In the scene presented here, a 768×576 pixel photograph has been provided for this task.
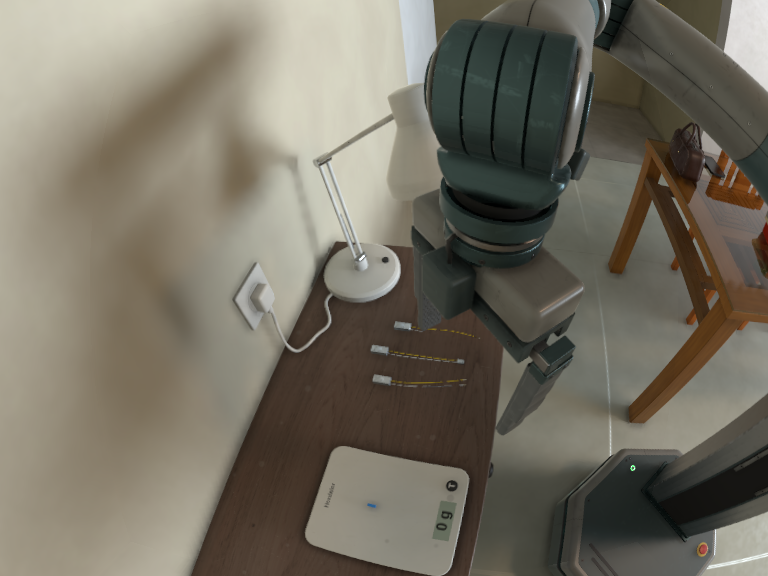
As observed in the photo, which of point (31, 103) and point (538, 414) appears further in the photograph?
point (538, 414)

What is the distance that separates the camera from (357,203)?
104.8cm

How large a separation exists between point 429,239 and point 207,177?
0.36 metres

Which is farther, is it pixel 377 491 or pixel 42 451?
pixel 377 491

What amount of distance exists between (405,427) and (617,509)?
0.82m

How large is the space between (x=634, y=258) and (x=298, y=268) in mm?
1905

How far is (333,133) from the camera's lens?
829 millimetres

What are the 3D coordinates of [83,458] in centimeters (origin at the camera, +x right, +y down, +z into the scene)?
(-32.6, 18.5, 28.5)

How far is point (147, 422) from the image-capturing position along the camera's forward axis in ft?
1.26

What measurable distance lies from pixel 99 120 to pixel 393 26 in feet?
4.03

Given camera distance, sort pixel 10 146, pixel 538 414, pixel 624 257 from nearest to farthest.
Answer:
pixel 10 146 → pixel 538 414 → pixel 624 257

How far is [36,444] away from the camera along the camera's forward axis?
0.23m

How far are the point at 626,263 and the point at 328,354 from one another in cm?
169.4

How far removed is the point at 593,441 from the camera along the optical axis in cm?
121.4

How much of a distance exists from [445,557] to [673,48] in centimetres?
67.4

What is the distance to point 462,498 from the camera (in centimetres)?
48.1

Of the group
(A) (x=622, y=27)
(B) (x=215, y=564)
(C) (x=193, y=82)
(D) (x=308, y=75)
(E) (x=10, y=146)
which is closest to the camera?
(E) (x=10, y=146)

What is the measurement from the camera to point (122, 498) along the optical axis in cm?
33.1

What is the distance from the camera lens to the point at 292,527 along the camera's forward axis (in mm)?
490

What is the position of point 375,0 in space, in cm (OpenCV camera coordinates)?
(-2.7, -90.9, 94.4)

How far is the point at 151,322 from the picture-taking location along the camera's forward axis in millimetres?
392

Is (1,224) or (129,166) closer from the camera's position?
(1,224)

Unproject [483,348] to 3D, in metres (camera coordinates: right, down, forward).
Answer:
(0.183, 0.111, 0.668)
